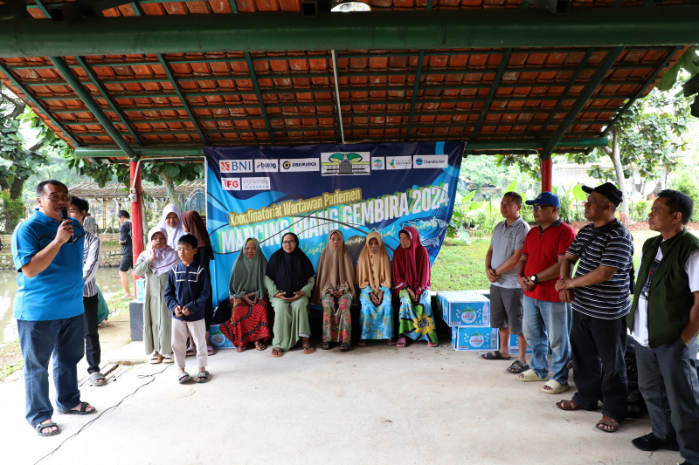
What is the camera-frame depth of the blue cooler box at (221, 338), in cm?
544.9
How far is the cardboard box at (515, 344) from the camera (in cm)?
510.5
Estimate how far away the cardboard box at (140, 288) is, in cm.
542.6
